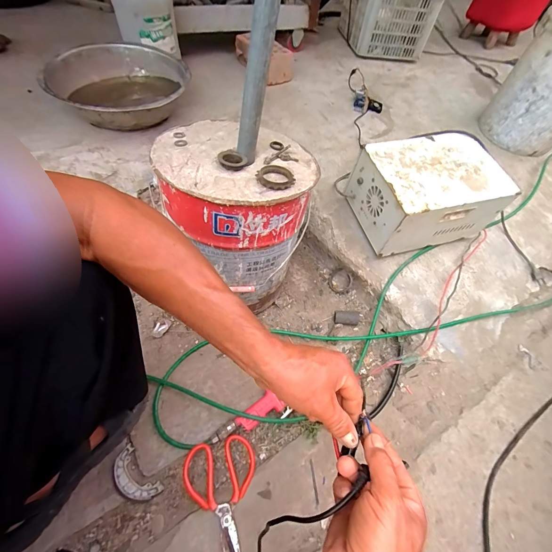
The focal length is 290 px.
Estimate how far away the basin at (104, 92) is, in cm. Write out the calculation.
Edge pixels: (37, 79), (189, 79)
True span: about 43.0 cm
Span in pixels = 189 - 37 = 152 px
Distance = focal length * true span / span in pixels = 290 * 43.0 / 152 = 82.0 cm
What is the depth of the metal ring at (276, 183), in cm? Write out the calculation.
Edge pixels: (257, 172), (294, 183)
True span: about 6.4 cm
Span in pixels = sqrt((294 - 257)^2 + (183 - 172)^2) = 39 px
Distance = focal length * true span / span in pixels = 290 * 6.4 / 39 = 47.6 cm
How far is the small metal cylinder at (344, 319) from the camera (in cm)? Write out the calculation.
Edge pixels: (333, 317), (360, 319)
True span: about 6.4 cm
Span in pixels = sqrt((360 - 333)^2 + (319 - 317)^2) = 27 px
Distance = focal length * true span / span in pixels = 290 * 6.4 / 27 = 68.7 cm
